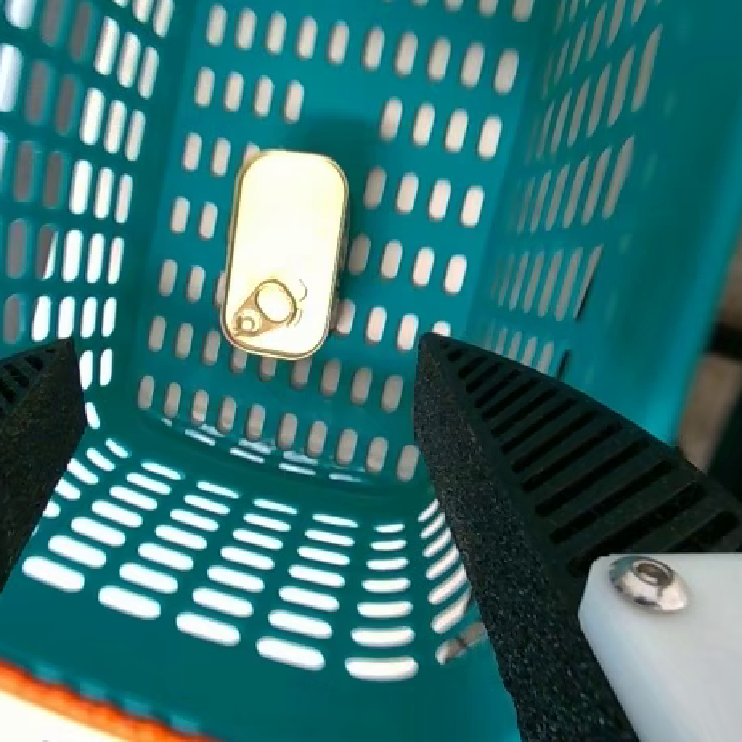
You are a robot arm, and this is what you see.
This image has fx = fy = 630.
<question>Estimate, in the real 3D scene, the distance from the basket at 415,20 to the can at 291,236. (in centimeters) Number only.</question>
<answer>14.2</answer>
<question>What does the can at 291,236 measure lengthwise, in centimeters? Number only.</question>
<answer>10.4</answer>
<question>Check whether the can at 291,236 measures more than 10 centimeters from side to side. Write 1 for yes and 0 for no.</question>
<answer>0</answer>
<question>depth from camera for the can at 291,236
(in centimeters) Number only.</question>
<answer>31.5</answer>
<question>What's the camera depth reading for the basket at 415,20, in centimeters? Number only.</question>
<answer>33.9</answer>
